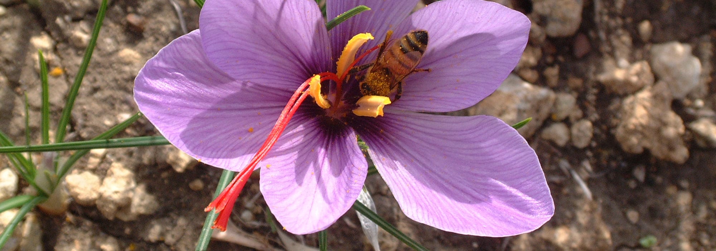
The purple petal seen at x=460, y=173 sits 11.1 cm from the camera.
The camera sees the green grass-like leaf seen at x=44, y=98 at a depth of 11.9 cm.
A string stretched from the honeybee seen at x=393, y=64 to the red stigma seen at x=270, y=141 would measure 2.5 cm.
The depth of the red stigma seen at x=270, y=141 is 10.2 cm.
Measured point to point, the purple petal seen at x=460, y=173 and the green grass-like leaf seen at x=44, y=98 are 7.4 cm apart.
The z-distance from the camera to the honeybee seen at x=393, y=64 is 11.0 cm.
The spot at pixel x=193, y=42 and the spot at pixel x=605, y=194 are 12.2 cm apart.
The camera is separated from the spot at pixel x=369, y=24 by 11.6 cm.
